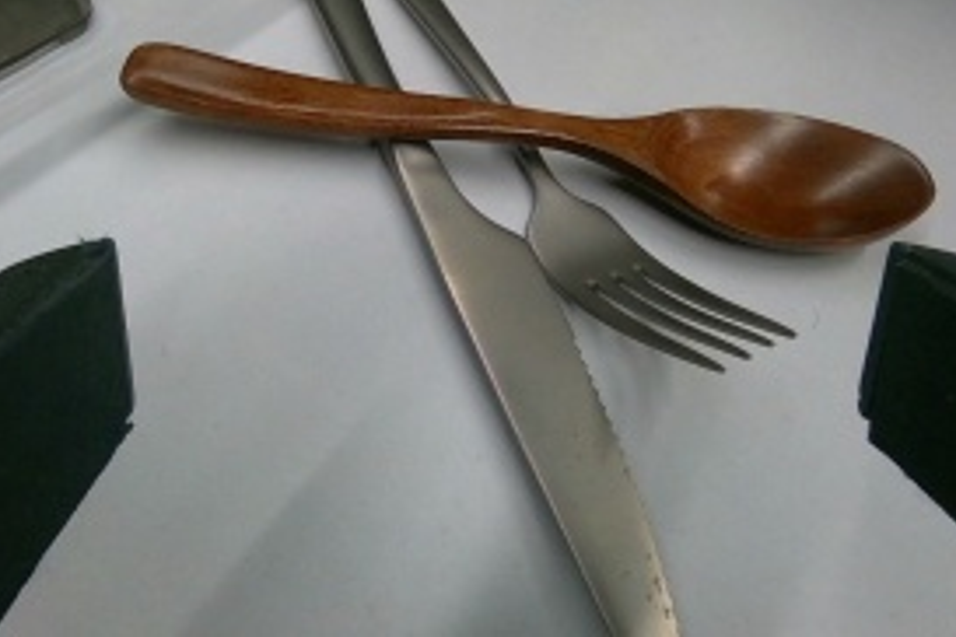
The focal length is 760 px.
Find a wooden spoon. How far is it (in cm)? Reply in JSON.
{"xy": [789, 180], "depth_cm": 17.3}
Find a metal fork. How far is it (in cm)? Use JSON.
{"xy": [611, 278], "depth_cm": 16.1}
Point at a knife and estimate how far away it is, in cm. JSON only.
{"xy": [506, 302], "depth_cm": 15.4}
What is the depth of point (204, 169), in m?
0.17
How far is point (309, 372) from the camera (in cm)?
14.4
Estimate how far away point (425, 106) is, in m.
0.17
